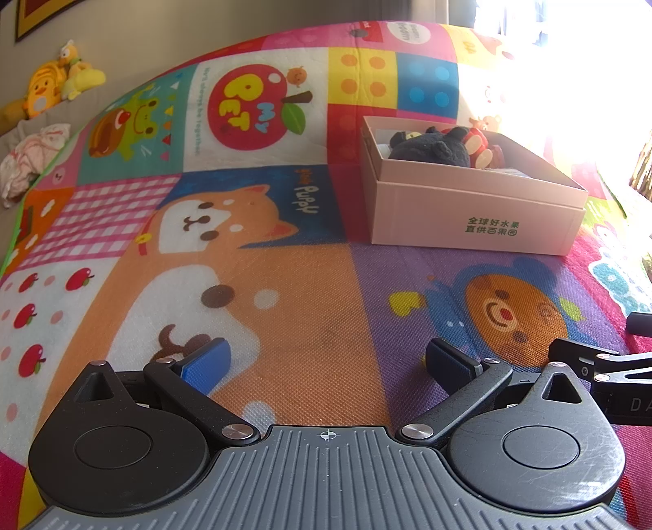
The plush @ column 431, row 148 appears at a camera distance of 22.8 centimeters.
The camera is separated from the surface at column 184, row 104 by 35.6 centimeters.
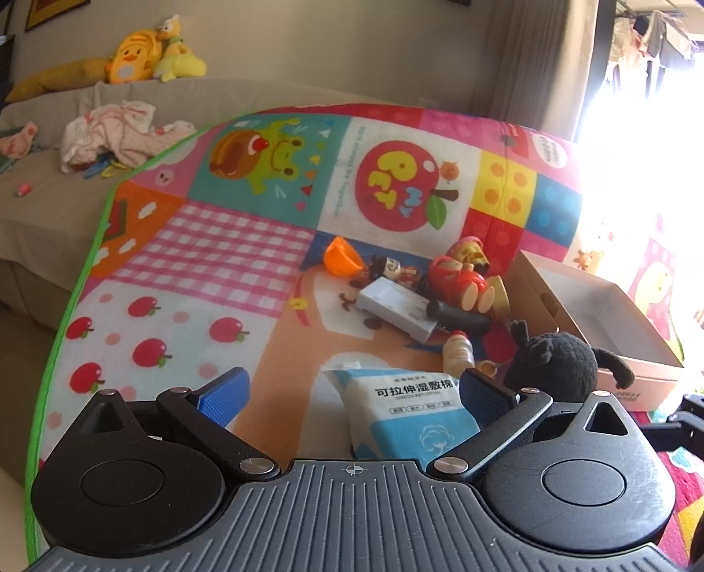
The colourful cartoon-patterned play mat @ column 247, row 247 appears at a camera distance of 37.6 centimeters.
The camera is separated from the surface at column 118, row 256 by 31.0 centimeters.
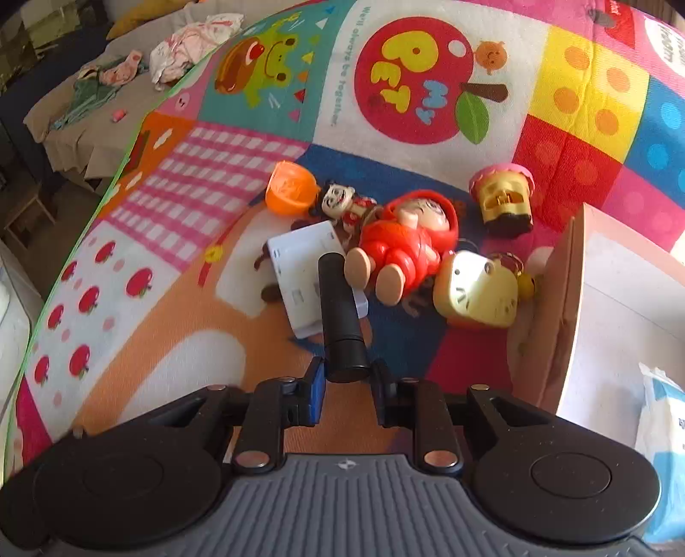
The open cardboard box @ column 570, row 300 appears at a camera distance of 13.2 centimeters.
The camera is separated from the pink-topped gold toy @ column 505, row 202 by 21.0 centimeters.
